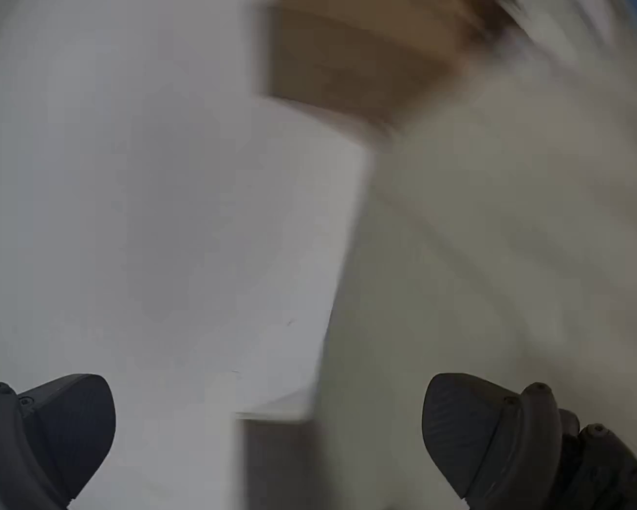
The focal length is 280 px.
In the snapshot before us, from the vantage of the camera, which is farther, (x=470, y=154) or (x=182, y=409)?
(x=182, y=409)

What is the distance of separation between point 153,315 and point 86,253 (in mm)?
444

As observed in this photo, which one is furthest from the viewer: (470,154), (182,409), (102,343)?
(182,409)

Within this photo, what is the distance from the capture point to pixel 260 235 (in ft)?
3.591

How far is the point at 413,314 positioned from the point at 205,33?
1.282 meters

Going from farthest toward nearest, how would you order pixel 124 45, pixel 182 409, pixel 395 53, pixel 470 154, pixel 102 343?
pixel 182 409, pixel 102 343, pixel 124 45, pixel 395 53, pixel 470 154

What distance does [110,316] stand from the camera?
1047mm

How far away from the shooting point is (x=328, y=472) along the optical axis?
0.955 m

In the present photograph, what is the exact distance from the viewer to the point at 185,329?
3.711 ft

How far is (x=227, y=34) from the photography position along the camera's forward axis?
0.865m

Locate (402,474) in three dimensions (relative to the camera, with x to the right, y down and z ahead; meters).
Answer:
(0.246, 0.557, 0.554)

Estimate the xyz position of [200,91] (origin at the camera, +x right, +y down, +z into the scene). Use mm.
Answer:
(-448, -660, 909)

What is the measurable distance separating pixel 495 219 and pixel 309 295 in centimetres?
89.3

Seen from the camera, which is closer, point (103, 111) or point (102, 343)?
point (103, 111)

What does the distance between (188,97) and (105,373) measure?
146.9 centimetres

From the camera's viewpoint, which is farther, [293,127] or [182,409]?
[182,409]

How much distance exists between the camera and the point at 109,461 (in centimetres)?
115.9

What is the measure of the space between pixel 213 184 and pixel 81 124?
2.374 feet

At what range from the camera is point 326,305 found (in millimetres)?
1215

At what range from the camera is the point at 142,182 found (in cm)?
95.0

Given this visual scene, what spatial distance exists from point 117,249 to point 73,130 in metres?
0.616

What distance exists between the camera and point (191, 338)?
1147mm

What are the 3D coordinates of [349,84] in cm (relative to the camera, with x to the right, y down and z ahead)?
(12.1, -53.8, 77.9)
